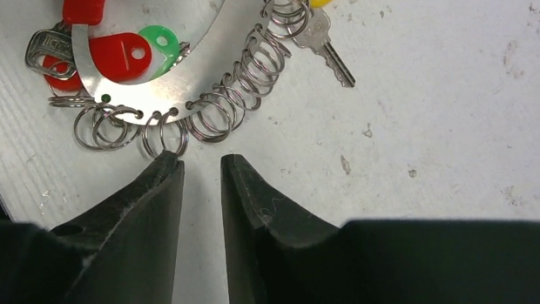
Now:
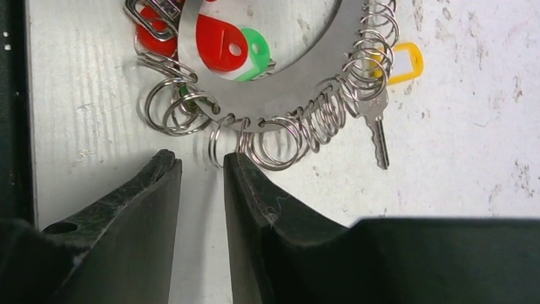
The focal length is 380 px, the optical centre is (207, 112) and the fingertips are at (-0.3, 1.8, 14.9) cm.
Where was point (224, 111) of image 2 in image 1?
[147, 112]
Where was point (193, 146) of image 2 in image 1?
[139, 150]
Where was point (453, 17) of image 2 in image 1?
out of view
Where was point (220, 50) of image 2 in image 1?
[125, 61]
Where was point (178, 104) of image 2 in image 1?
[102, 123]
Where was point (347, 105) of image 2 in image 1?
[281, 46]
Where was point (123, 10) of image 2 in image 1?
[28, 68]
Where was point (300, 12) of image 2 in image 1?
out of view
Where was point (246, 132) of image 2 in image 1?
[181, 119]
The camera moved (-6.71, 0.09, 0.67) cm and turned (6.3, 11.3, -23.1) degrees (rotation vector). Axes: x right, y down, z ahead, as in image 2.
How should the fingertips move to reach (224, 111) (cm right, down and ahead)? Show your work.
Same point in image 1: (147, 112)
Lens distortion: small
Without the rotation = (147, 112) rotated by (-6.3, -11.3, 23.1) degrees = (65, 114)
Shift in x = 65 − 224 = -159 px
Pixels from centre = 65 − 207 = -142 px
Depth = (focal length × move right − pixels from centre × move ahead) ÷ shift = (380 × (-6.71) − (-142) × 0.67) ÷ (-159) = (-2549.8 − (-95.14)) ÷ (-159) = -2454.66 ÷ (-159) = 15.4 cm
Right of the camera = (x − centre x) × depth ÷ focal length = (224 − 207) × 15.4 ÷ 380 = 0.7 cm
Down from the camera = (y − centre y) × depth ÷ focal length = (111 − 112) × 15.4 ÷ 380 = 0.0 cm
From the fingertips = (right, down, depth) − fingertips = (0.7, 0.0, 15.4) − (-0.3, 1.8, 14.9) = (1.0, -1.8, 0.5) cm
Between the fingers? no
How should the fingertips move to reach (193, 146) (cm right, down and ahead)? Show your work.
Same point in image 1: (139, 150)
Lens distortion: small
Without the rotation = (139, 150) rotated by (-6.3, -11.3, 23.1) degrees = (39, 148)
Shift in x = 39 − 193 = -154 px
Pixels from centre = 39 − 207 = -168 px
Depth = (focal length × move right − pixels from centre × move ahead) ÷ shift = (380 × (-6.71) − (-168) × 0.67) ÷ (-154) = (-2549.8 − (-112.56)) ÷ (-154) = -2437.24 ÷ (-154) = 15.8 cm
Right of the camera = (x − centre x) × depth ÷ focal length = (193 − 207) × 15.8 ÷ 380 = -0.6 cm
Down from the camera = (y − centre y) × depth ÷ focal length = (146 − 112) × 15.8 ÷ 380 = 1.4 cm
From the fingertips = (right, down, depth) − fingertips = (-0.6, 1.4, 15.8) − (-0.3, 1.8, 14.9) = (-0.3, -0.4, 0.9) cm
Between the fingers? maybe
